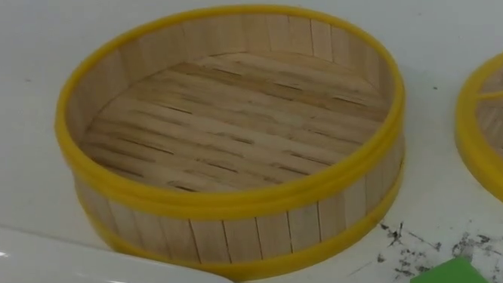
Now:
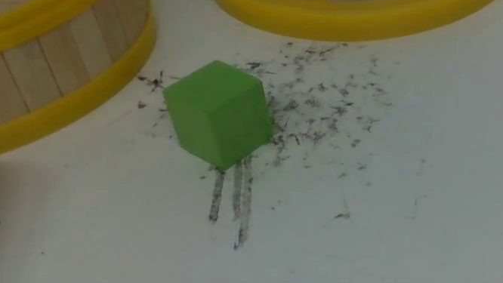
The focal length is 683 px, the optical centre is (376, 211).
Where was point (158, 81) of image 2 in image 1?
[397, 235]
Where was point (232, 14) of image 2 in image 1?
[472, 172]
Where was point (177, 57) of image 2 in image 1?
[416, 210]
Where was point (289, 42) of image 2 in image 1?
out of view
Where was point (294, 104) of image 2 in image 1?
out of view
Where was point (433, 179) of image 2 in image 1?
out of view
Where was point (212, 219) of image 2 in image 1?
out of view
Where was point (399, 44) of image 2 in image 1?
out of view
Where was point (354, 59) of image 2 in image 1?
out of view
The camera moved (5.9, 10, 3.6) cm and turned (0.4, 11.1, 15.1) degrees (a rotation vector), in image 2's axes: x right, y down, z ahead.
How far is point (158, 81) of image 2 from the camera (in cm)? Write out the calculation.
Same point in image 1: (397, 235)
Lens distortion: small
Without the rotation = (397, 235) rotated by (-0.4, -11.1, -15.1) degrees = (272, 251)
Shift in y = 251 - 81 = 170 px
Pixels from centre = 251 - 211 = 40 px
Depth = (focal length × move down - pixels from centre × move ahead) / shift = (683 × 10 - 40 × 3.6) / 170 = (6830 - 144) / 170 = 6686 / 170 = 39.3 cm
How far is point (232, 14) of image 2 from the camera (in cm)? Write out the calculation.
Same point in image 1: (472, 172)
Lens distortion: small
Without the rotation = (472, 172) rotated by (-0.4, -11.1, -15.1) degrees = (328, 171)
Shift in y = 171 - 14 = 157 px
Pixels from centre = 171 - 211 = -40 px
Depth = (focal length × move down - pixels from centre × move ahead) / shift = (683 × 10 - (-40) × 3.6) / 157 = (6830 - (-144)) / 157 = 6974 / 157 = 44.4 cm
